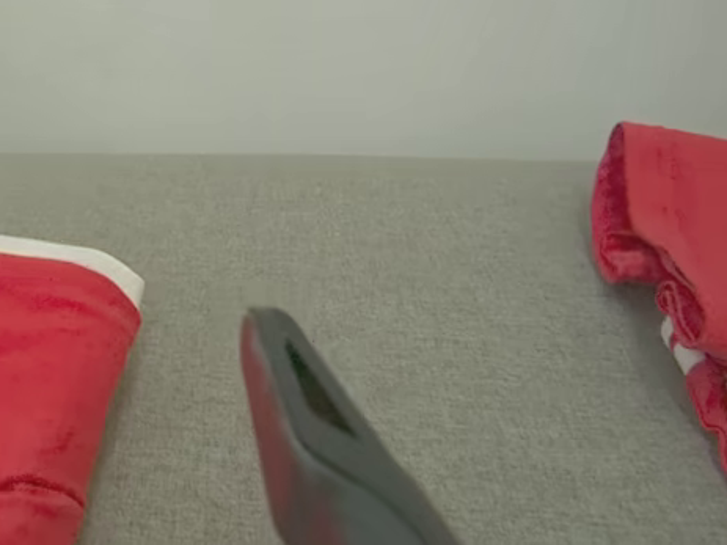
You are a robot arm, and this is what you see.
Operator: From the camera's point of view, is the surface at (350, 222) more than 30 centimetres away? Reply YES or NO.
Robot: YES
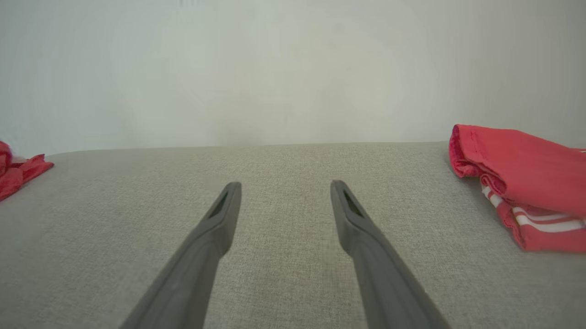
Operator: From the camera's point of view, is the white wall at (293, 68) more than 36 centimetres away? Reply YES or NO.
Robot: YES
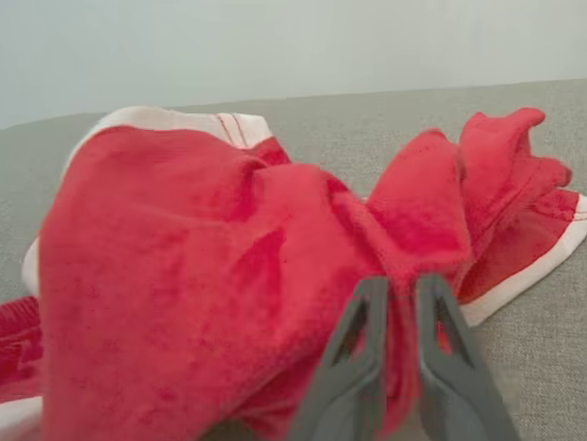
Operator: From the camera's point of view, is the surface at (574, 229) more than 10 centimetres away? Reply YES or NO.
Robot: YES
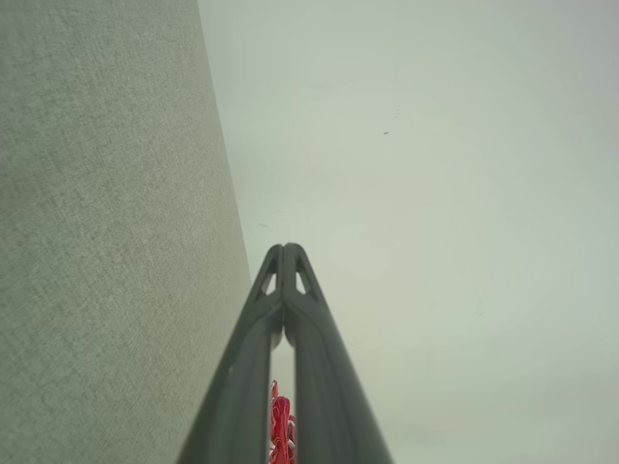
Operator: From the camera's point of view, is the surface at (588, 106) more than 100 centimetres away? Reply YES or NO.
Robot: NO
